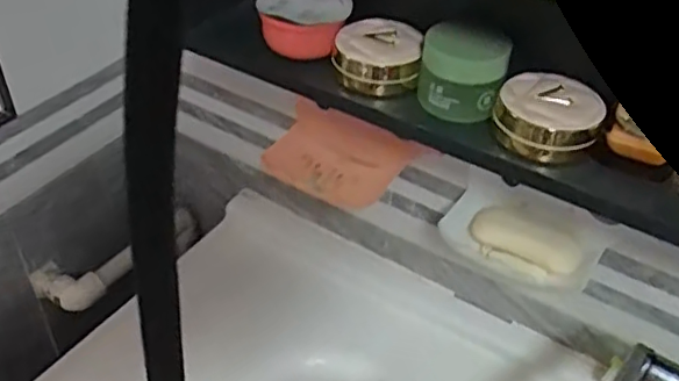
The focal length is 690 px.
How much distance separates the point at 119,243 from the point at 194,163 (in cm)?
15.0

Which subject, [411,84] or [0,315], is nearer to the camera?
[411,84]

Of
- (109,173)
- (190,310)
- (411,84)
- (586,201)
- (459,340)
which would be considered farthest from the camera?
(109,173)

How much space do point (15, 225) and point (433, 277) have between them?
48.4 cm

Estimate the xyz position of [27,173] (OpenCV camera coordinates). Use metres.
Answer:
(-0.358, -0.019, 0.795)

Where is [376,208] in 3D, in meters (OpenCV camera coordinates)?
(0.037, 0.018, 0.701)

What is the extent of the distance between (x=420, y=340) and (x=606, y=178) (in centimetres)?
30.7

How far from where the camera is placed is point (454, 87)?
50.7 cm

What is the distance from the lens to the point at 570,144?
0.477 meters

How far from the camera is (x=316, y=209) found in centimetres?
83.5

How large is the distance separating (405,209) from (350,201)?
63 mm

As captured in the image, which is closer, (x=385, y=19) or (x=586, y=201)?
(x=586, y=201)

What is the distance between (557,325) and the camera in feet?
2.234

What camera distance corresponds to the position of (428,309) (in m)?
0.741

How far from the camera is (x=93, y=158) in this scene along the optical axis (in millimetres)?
867

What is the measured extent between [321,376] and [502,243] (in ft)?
0.801

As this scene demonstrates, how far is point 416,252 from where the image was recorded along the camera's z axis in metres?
0.761

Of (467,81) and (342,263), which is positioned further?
(342,263)

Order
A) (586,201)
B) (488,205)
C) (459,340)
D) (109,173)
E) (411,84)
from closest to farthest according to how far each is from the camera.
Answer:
(586,201)
(411,84)
(488,205)
(459,340)
(109,173)

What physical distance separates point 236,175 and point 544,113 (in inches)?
19.07

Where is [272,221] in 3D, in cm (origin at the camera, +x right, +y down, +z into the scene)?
(-8.1, 3.8, 84.5)

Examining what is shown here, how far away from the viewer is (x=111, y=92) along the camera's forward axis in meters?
0.859

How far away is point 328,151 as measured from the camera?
0.712m
